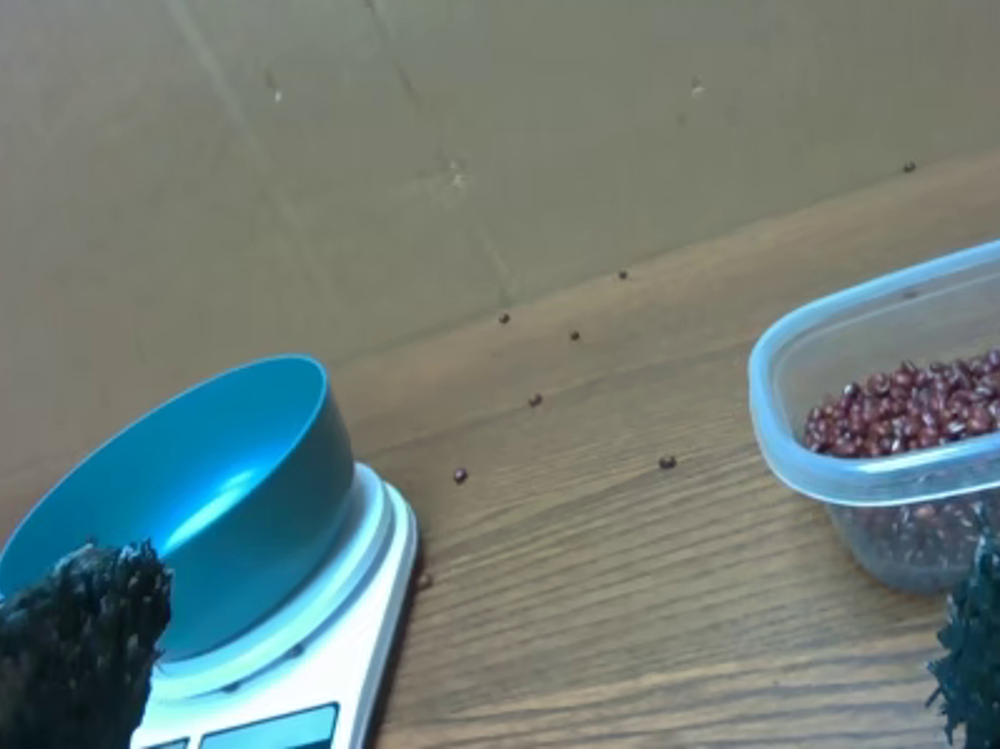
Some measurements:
shift to point the fingers at the white scale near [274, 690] ... Left by 12.4 centimetres, then down by 22.4 centimetres.
end effector lateral offset to the blue bowl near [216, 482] ... Left by 20.0 centimetres.
